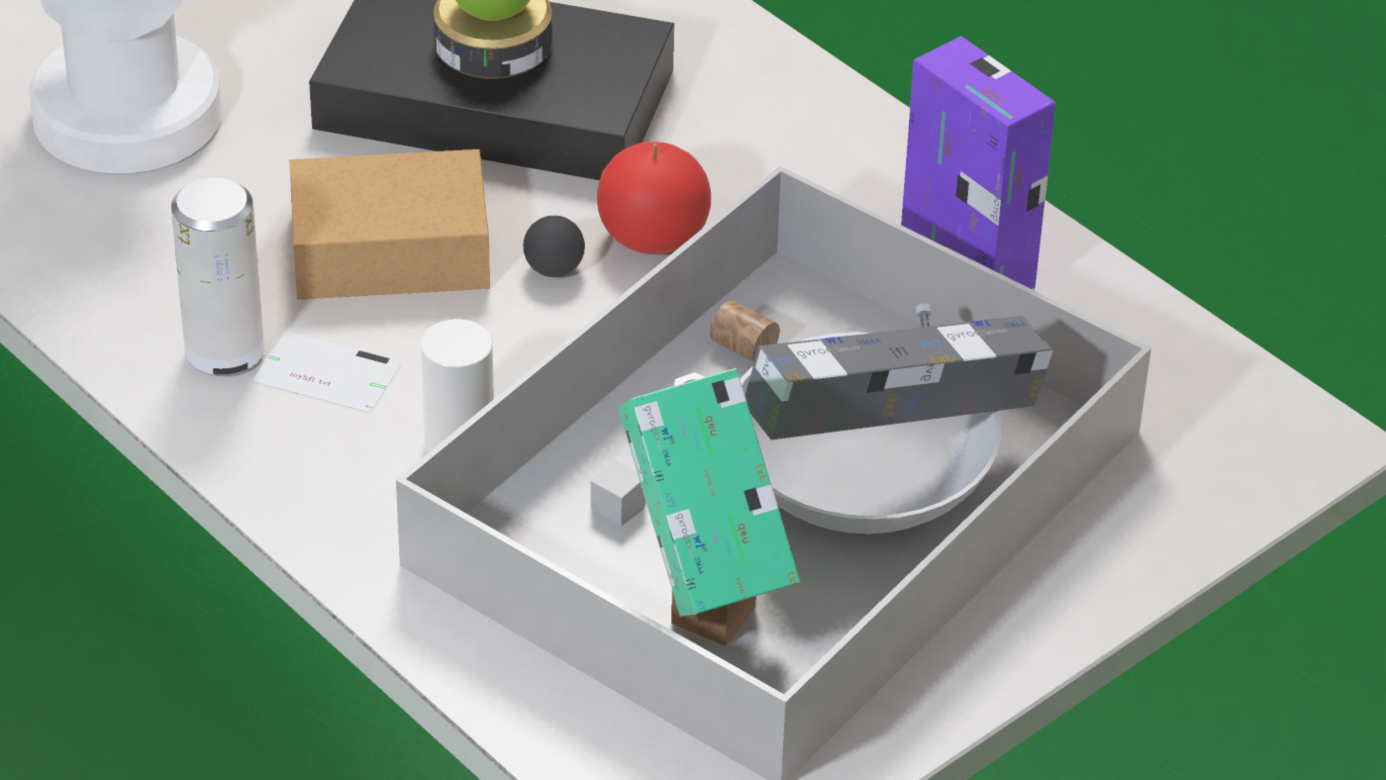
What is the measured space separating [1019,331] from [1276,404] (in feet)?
0.687

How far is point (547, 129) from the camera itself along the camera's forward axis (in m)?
2.577

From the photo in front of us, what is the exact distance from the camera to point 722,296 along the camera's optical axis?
249.9cm

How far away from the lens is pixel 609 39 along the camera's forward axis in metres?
2.647

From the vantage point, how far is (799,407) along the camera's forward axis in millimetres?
2255

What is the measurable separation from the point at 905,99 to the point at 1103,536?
1742mm

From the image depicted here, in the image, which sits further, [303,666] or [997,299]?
[303,666]

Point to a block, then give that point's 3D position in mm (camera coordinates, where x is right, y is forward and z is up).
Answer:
(617, 493), at (-48, 2318, -66)

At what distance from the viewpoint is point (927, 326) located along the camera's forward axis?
2396mm

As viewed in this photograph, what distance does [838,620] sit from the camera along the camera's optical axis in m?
2.274

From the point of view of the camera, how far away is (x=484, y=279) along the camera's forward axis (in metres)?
2.500

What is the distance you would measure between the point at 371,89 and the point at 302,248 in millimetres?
182

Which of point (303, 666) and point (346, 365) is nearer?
point (346, 365)

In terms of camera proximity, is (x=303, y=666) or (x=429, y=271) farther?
(x=303, y=666)

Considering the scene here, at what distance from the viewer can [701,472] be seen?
216.5cm

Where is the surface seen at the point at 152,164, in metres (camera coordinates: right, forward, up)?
(-0.383, 2.586, 0.160)

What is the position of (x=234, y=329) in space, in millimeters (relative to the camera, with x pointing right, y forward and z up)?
(-303, 2404, 40)

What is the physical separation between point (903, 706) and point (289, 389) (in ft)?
1.591
